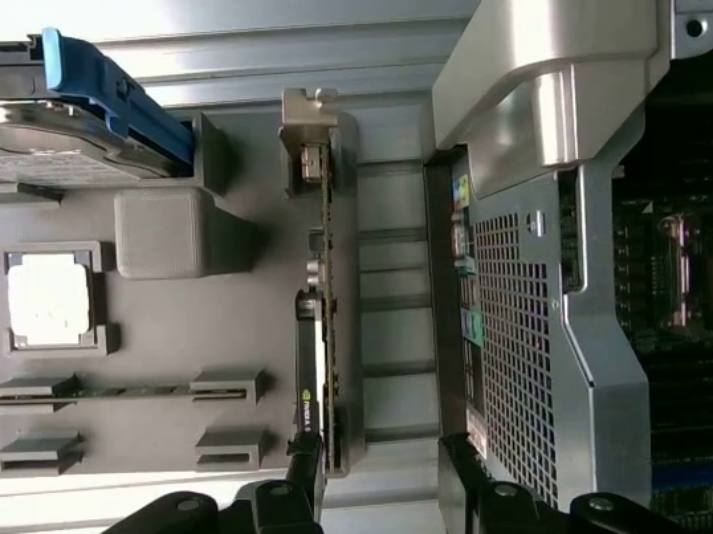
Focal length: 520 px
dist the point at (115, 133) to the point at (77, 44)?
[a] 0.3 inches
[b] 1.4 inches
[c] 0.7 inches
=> b
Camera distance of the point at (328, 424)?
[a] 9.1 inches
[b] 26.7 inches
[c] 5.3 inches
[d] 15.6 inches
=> a
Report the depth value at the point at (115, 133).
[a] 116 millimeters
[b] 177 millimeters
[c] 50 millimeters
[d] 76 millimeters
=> b
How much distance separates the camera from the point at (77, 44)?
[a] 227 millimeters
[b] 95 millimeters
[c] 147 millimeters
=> c
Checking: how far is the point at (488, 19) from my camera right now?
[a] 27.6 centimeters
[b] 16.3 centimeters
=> b
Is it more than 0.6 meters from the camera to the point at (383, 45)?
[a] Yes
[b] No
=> b
